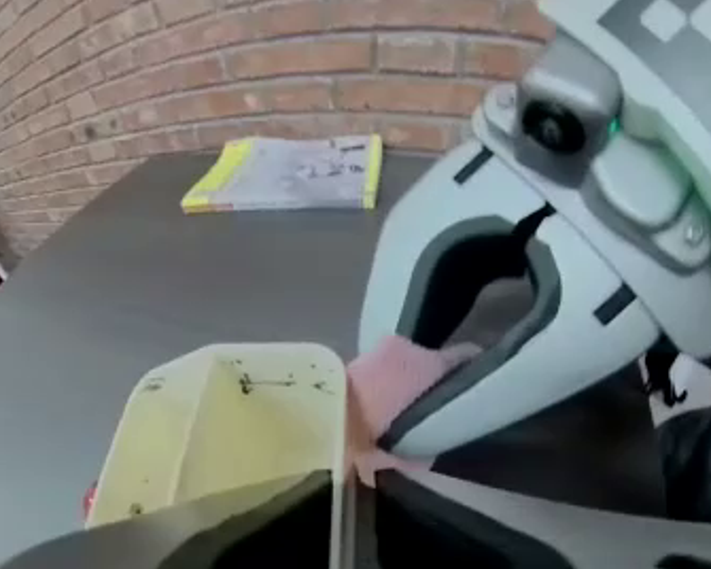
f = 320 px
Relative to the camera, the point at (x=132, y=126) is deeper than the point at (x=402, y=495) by 507 mm.
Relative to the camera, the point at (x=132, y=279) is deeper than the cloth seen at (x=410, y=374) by 224 mm.
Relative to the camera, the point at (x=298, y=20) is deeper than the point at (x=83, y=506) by 252 mm.
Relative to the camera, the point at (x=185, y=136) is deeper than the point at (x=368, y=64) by 151 mm.
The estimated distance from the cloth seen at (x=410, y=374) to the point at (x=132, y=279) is 358 mm.
